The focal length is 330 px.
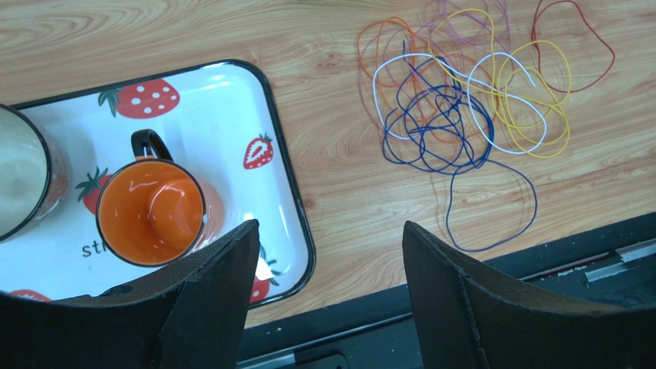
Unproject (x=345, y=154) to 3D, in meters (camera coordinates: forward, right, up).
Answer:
(0.385, 0.014, 0.039)

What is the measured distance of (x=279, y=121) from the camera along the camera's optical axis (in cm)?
36.4

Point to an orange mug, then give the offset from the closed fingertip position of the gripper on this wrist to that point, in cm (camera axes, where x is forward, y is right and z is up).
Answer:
[150, 211], offset (19.3, -18.8, -0.6)

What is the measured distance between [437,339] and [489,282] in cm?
2.9

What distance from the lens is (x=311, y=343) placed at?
0.37 metres

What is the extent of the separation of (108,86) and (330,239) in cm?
28.8

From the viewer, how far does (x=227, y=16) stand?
38.5 cm

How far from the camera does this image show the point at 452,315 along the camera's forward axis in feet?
0.29

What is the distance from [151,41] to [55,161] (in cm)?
16.7

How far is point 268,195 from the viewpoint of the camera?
367 mm

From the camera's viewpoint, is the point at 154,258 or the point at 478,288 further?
the point at 154,258

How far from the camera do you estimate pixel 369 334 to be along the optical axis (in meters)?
0.37

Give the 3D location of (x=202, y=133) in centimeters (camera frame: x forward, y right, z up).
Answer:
(36.5, -14.4, 5.9)

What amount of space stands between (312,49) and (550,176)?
331 mm

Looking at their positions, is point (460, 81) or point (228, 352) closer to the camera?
point (228, 352)

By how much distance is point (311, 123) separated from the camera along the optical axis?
0.38 meters

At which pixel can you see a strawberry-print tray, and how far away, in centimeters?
[277,177], 36.8 centimeters

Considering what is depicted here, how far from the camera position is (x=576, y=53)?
43.3cm

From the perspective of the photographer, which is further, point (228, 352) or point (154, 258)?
point (154, 258)
